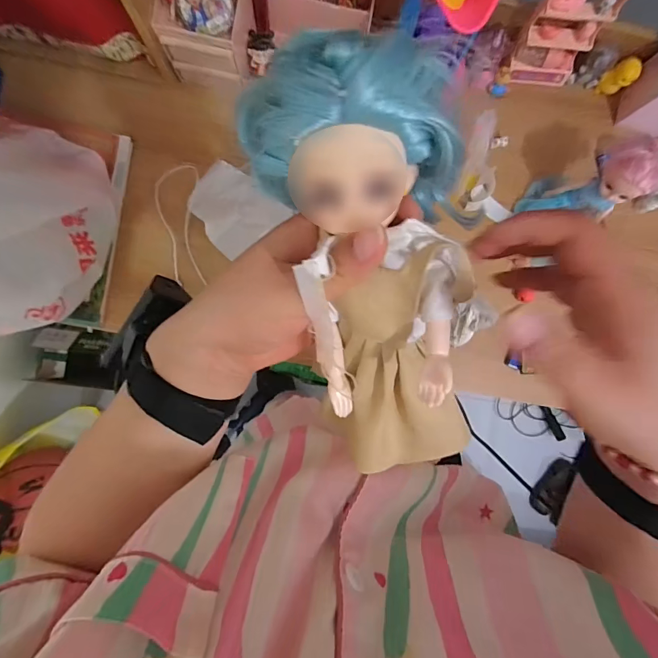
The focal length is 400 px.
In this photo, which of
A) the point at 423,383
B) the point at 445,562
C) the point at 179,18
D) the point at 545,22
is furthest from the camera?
the point at 545,22

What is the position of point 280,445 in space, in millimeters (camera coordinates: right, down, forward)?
(-36, 87, 303)

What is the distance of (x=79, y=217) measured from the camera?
1.777 feet

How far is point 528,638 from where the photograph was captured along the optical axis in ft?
0.67

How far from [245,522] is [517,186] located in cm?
69.3

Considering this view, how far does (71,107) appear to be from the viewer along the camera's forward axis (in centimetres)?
63.6

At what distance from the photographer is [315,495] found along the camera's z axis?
0.26 m

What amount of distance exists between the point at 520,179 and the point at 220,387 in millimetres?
662

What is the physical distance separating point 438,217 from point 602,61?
67.9 cm

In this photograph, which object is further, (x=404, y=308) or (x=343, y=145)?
(x=404, y=308)

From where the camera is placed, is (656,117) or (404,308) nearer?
(404,308)

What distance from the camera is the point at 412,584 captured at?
234mm

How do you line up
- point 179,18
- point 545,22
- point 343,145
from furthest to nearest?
point 545,22
point 179,18
point 343,145

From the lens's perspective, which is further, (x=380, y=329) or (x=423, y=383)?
(x=380, y=329)

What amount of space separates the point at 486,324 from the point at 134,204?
0.61 metres

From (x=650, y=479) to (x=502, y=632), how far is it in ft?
0.35

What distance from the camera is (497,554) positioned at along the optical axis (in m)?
0.25

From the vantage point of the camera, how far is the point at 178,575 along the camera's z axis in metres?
0.20

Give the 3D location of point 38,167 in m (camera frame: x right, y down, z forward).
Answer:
(-0.345, -0.191, 0.480)

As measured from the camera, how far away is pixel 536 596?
221mm

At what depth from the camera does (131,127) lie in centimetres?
64.1

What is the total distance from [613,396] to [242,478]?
8.40 inches

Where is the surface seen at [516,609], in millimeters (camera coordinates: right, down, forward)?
(101, 151, 217)
